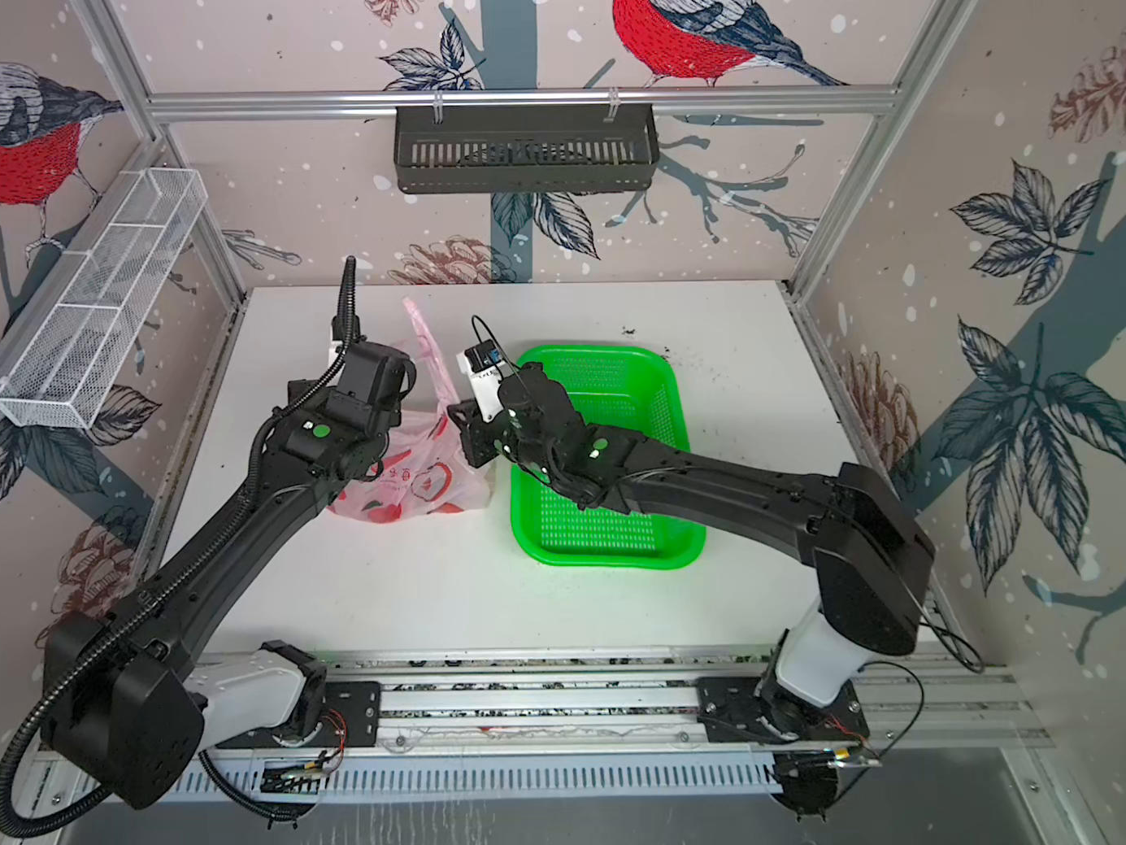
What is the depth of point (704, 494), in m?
0.530
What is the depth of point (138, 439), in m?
0.959
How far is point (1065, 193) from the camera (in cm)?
67.9
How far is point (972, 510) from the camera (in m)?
0.827
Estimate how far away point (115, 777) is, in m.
0.401
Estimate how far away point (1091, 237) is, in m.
0.648
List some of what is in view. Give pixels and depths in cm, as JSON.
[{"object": "white wire mesh shelf", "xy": [101, 294], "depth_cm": 81.0}]
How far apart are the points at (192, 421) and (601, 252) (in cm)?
87.3
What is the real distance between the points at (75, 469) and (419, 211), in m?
0.698
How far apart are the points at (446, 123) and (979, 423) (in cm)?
89.4
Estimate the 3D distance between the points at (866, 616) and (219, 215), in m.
1.163
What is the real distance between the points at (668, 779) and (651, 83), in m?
0.990
